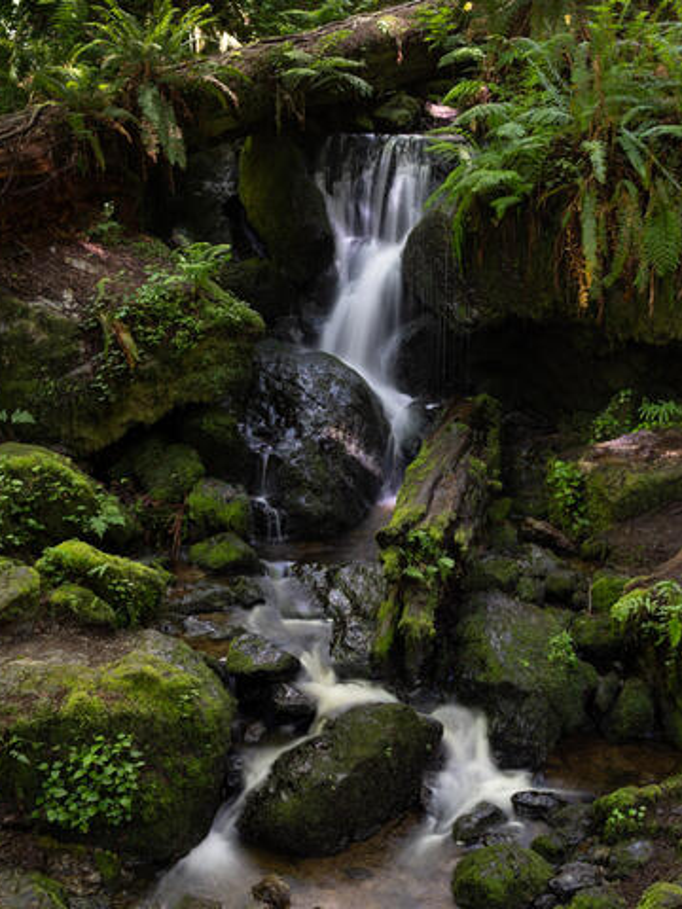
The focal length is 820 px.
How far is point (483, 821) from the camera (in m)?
5.020
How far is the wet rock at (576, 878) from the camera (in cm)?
437.9
